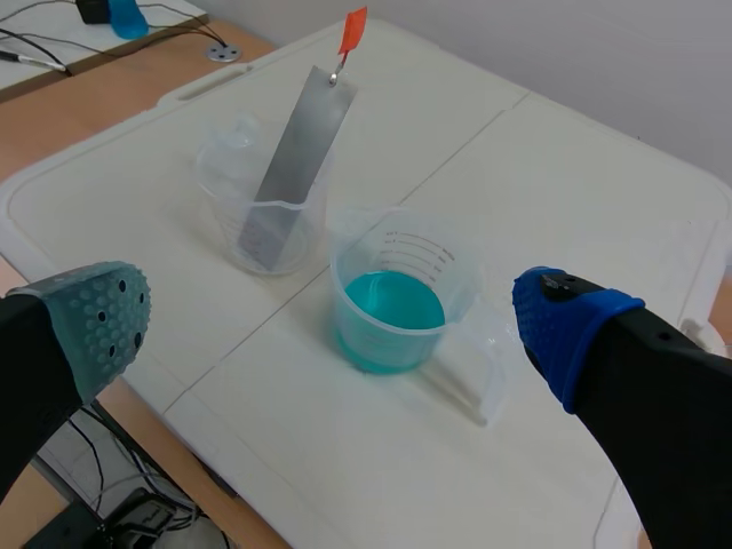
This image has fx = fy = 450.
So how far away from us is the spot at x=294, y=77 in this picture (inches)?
It's roughly 20.7 in from the lens.

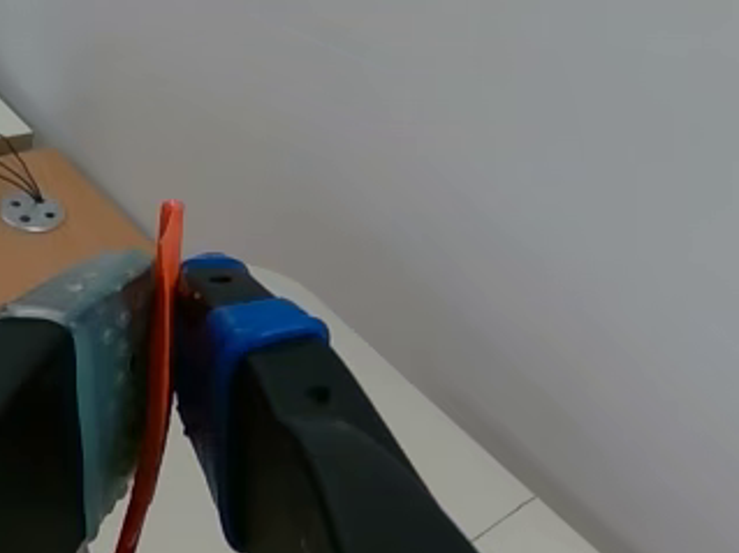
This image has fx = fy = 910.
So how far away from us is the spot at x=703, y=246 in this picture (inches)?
It's roughly 24.6 in from the lens.

